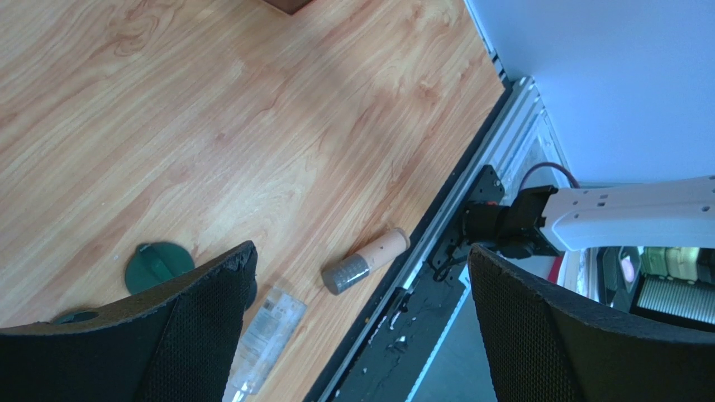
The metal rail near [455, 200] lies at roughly 0.542 metres from the camera.
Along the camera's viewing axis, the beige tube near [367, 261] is 0.416 metres out.
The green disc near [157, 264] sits 0.299 metres from the camera.
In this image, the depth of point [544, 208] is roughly 0.436 metres.
